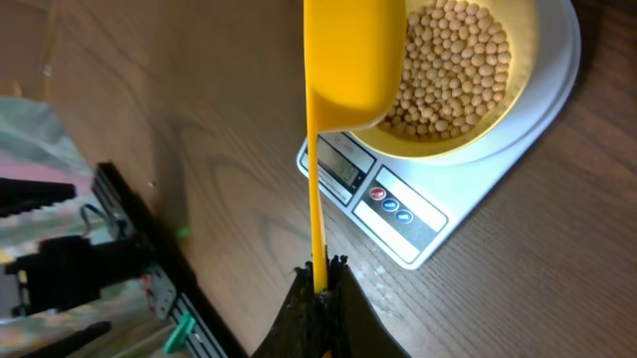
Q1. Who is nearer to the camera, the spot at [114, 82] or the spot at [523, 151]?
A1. The spot at [523, 151].

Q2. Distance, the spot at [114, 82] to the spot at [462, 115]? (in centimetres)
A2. 58.0 centimeters.

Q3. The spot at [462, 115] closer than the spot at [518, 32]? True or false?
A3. False.

